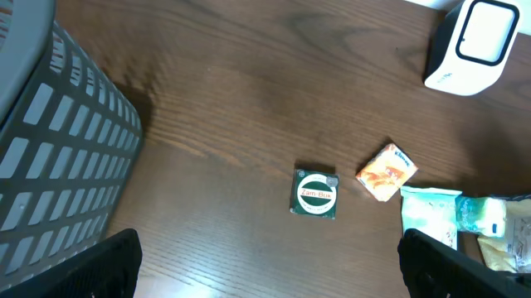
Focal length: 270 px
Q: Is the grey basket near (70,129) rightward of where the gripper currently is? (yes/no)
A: no
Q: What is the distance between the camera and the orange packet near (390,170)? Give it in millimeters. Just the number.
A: 389
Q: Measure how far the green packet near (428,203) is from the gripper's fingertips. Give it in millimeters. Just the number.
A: 378
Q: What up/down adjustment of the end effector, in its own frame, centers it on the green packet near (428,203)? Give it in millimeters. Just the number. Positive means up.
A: -169
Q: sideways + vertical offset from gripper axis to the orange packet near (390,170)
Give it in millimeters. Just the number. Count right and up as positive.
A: [179, -126]
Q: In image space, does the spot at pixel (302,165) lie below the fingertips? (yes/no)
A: no
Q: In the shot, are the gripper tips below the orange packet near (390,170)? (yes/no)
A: yes
